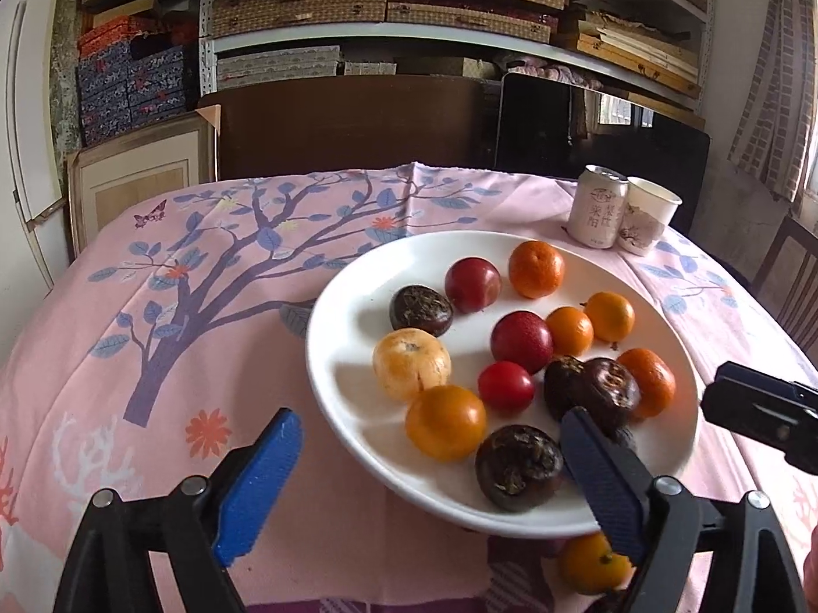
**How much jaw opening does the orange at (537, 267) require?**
The orange at (537, 267) is approximately 4.5 centimetres in width.

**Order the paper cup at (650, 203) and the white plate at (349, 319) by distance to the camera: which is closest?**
Out of the paper cup at (650, 203) and the white plate at (349, 319), closest to the camera is the white plate.

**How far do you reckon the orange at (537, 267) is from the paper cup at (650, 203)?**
Measured point to point, the orange at (537, 267) and the paper cup at (650, 203) are 20.9 centimetres apart.

